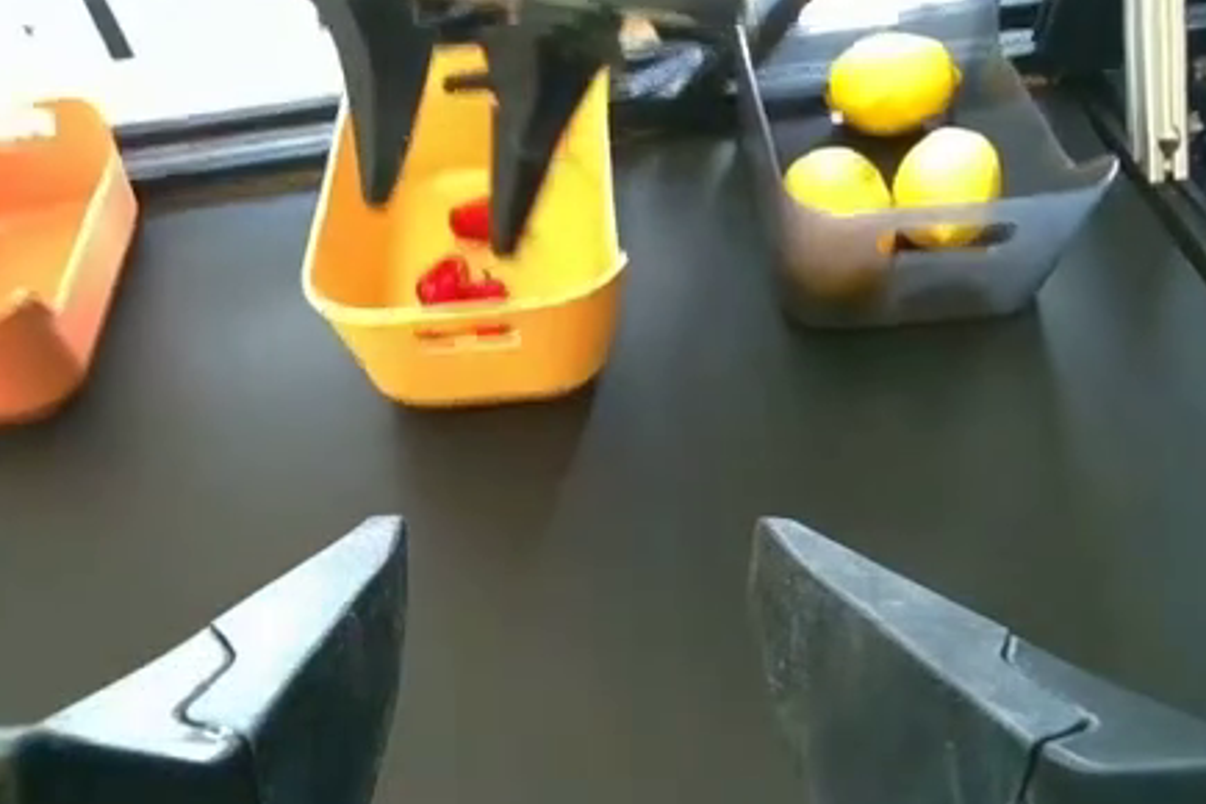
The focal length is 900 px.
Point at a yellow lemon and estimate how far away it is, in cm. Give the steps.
Position in the image: (896, 76)
Edges: (830, 83), (957, 83)
Size in pixels = 957 - 830 = 127 px
Real size: about 6.5 cm
Depth = focal length * real size / size in pixels = 900 * 6.5 / 127 = 46.1 cm
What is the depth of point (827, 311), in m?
0.424
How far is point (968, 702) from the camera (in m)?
0.064
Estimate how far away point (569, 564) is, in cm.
37.9
